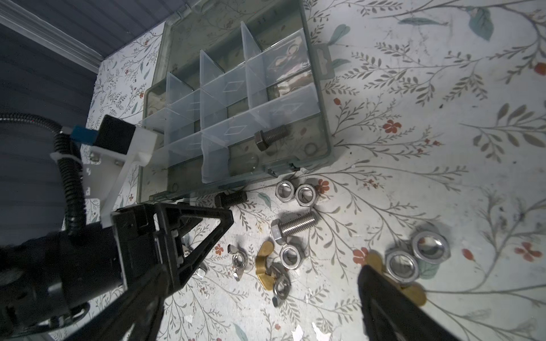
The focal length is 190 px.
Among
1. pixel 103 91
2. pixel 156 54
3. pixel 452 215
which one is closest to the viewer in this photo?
pixel 452 215

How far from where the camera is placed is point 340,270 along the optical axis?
193mm

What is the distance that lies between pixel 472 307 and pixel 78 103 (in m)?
0.956

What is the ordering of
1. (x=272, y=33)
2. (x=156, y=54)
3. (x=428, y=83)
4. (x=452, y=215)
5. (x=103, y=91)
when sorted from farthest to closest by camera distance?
(x=103, y=91)
(x=156, y=54)
(x=272, y=33)
(x=428, y=83)
(x=452, y=215)

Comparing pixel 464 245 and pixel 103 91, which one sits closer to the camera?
pixel 464 245

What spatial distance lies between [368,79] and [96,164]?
29.0 cm

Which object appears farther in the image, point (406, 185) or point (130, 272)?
point (406, 185)

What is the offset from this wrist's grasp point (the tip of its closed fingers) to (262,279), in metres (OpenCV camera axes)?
(0.000, 0.071, 0.124)

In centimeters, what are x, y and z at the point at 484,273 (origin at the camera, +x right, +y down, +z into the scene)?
(17.1, 7.7, 14.7)

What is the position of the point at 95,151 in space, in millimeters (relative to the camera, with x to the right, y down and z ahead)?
(-150, -12, 171)

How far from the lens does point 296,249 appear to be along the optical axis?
0.675ft

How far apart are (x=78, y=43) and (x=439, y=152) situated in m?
0.940

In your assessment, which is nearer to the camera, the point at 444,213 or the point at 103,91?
the point at 444,213

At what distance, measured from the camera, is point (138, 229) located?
5.92 inches

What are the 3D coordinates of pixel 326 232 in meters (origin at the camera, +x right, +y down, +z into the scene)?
(0.069, 0.067, 0.207)

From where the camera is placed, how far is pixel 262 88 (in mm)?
261

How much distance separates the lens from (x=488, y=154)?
159 mm

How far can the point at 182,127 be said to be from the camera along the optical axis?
0.315 m

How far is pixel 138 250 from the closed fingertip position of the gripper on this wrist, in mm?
107

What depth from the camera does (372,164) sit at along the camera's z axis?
7.80 inches

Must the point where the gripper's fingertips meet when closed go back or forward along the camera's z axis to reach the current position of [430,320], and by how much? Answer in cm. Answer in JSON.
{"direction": "back", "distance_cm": 3.0}

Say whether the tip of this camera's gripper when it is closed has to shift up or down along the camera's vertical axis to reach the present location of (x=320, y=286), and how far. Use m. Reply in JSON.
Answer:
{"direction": "down", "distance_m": 0.067}

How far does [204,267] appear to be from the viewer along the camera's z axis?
27.4 centimetres

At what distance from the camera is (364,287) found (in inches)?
3.63

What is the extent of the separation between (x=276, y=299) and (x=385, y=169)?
0.173 m

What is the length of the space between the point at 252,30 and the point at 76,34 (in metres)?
0.668

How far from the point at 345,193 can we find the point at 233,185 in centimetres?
13.5
